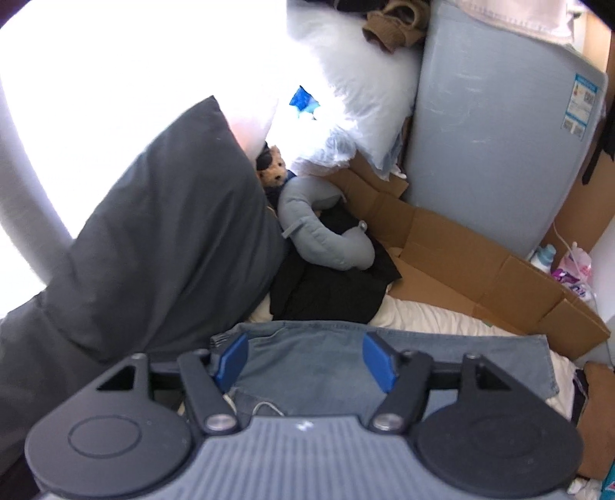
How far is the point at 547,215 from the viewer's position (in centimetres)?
55.0

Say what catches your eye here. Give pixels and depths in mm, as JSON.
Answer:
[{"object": "black garment", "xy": [326, 296], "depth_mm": 680}, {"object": "grey neck pillow", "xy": [318, 231], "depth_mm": 668}, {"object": "dark grey pillow", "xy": [165, 239], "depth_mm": 469}, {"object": "cream sheet", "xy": [422, 312], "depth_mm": 745}]

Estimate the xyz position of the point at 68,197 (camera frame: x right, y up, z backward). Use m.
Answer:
(-0.444, 0.128, -0.374)

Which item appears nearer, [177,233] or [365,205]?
[177,233]

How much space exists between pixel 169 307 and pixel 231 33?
57.9 centimetres

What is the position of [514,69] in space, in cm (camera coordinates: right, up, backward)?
(43.0, 41.6, -37.1)

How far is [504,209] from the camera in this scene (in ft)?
2.03

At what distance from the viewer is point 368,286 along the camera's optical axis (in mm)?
703

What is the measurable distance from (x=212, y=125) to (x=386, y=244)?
0.65 metres

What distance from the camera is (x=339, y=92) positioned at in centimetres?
56.8

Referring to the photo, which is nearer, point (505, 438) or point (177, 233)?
point (505, 438)

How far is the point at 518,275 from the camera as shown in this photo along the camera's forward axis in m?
0.65

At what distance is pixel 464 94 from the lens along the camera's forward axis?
0.49 m

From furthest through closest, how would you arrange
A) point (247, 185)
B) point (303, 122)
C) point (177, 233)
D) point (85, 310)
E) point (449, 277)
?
point (449, 277)
point (303, 122)
point (247, 185)
point (177, 233)
point (85, 310)

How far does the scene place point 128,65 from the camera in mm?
350

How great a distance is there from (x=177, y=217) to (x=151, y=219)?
0.164ft

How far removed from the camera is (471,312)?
771 mm

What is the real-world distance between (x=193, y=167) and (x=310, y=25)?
40.4 centimetres
